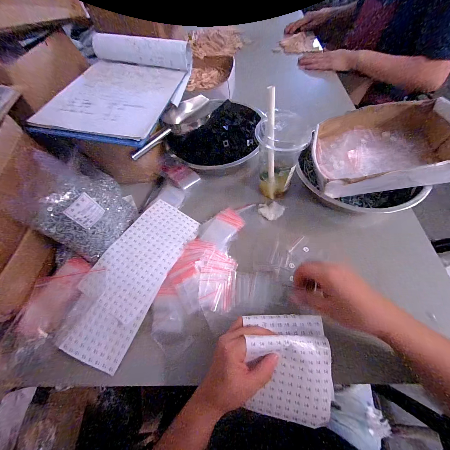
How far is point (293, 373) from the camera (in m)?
0.26
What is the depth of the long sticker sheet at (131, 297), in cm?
39.6
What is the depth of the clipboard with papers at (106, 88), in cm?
43.1
